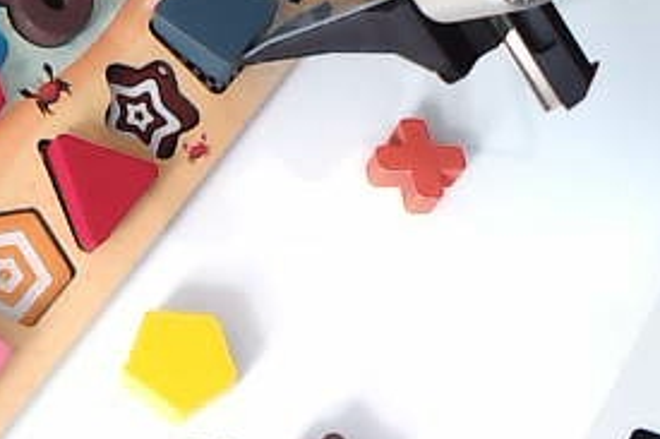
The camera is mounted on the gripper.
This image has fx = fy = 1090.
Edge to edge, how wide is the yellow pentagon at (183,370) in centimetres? 3.9 cm
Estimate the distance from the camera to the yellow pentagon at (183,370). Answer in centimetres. 39.2 cm
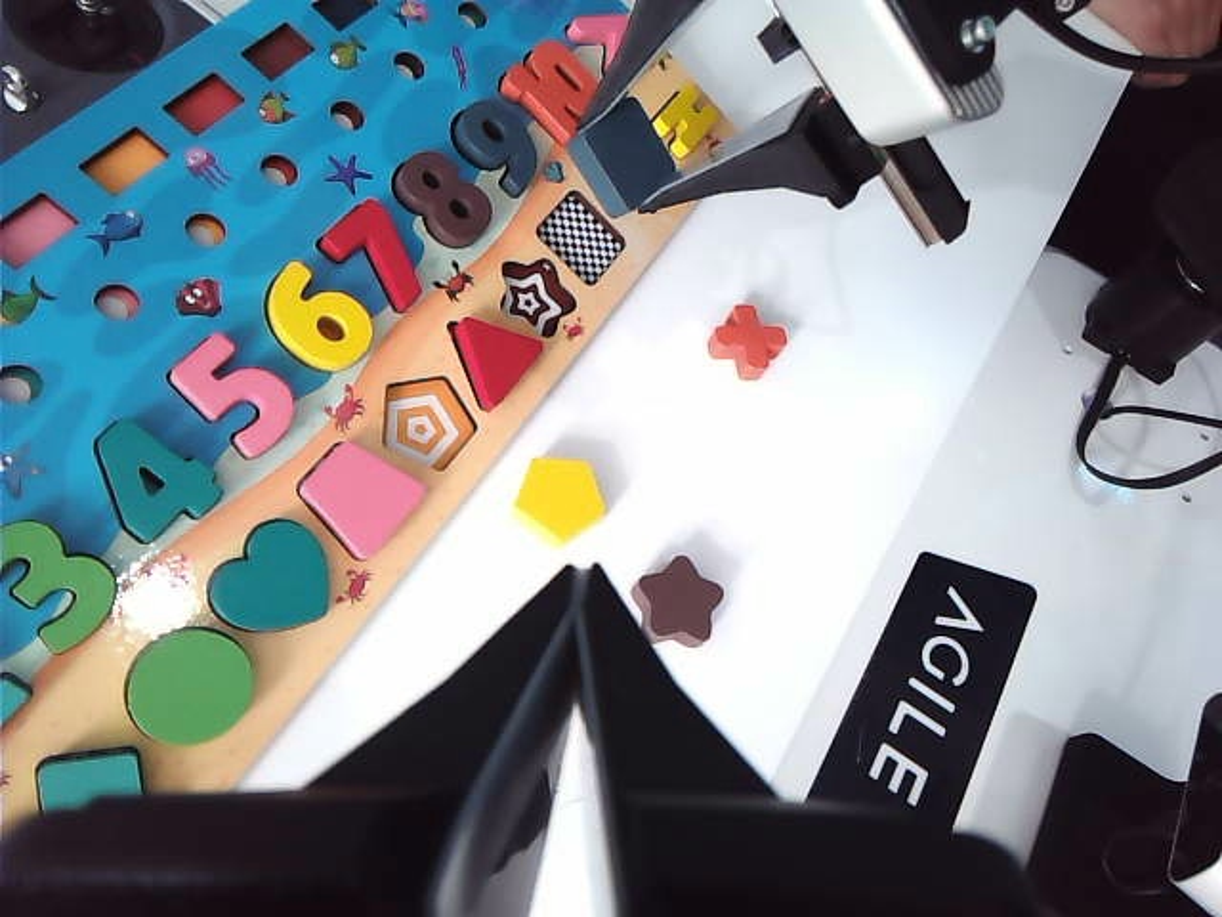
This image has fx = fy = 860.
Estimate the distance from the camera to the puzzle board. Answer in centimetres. 34.9 cm
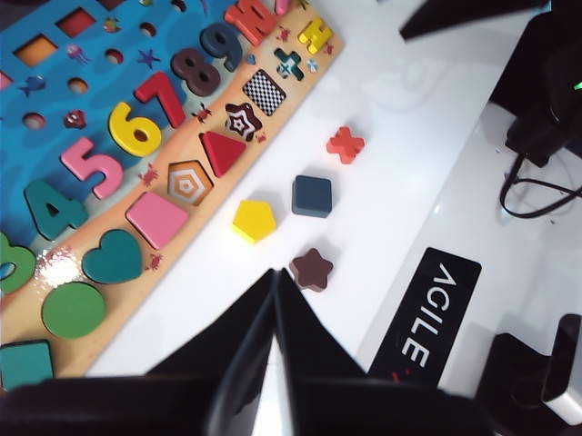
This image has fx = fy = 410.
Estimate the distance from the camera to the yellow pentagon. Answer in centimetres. 38.6 cm
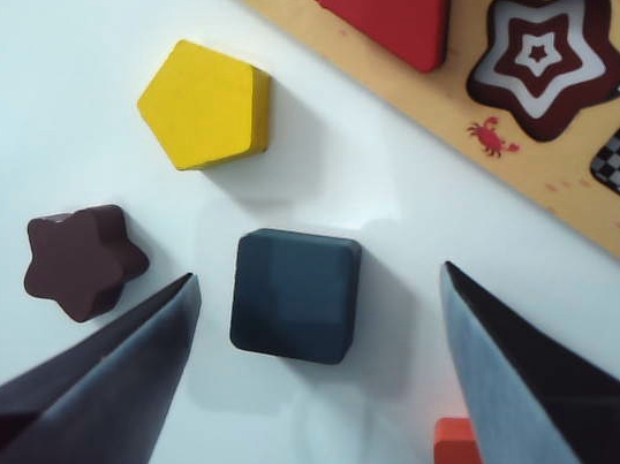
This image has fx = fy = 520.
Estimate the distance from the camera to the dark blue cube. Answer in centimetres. 13.7 cm
